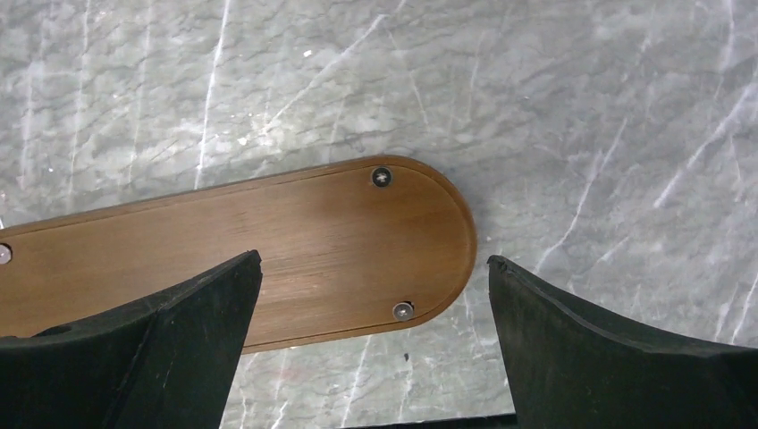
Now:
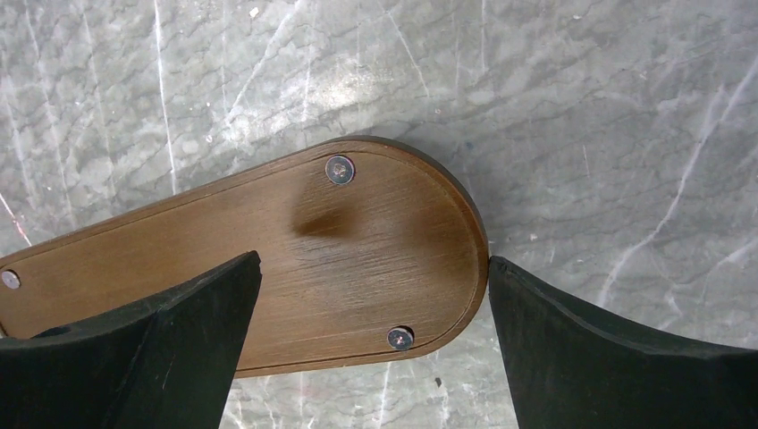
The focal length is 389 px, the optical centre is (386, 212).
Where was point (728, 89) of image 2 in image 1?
[604, 153]
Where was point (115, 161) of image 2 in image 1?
[140, 151]
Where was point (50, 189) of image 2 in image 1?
[52, 170]
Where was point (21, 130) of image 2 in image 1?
[36, 112]
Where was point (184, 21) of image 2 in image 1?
[245, 49]
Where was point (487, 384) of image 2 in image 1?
[444, 357]
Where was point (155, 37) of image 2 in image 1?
[214, 55]
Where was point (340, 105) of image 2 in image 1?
[363, 130]
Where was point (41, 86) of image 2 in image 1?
[78, 75]
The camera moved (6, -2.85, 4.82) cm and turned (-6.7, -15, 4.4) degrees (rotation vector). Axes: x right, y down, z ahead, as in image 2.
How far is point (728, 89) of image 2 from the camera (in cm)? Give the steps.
In image 1: (604, 153)
Lens distortion: small
Without the rotation = (604, 153) rotated by (6.7, 15, -4.4) degrees = (767, 61)
Parallax in x = 767 − 728 = 39 px
Pixels from centre = 767 − 386 = 381 px
Depth = (focal length × move right − pixels from centre × move ahead) / parallax = (389 × 6 − 381 × 4.82) / 39 = (2334 − 1836.42) / 39 = 497.58 / 39 = 12.8 cm
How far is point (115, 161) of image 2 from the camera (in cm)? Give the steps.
In image 1: (140, 151)
Lens distortion: small
Without the rotation = (140, 151) rotated by (6.7, 15, -4.4) degrees = (256, 127)
Parallax in x = 256 − 115 = 141 px
Pixels from centre = 256 − 386 = -130 px
Depth = (focal length × move right − pixels from centre × move ahead) / parallax = (389 × 6 − (-130) × 4.82) / 141 = (2334 − (-626.6)) / 141 = 2960.6 / 141 = 21.0 cm
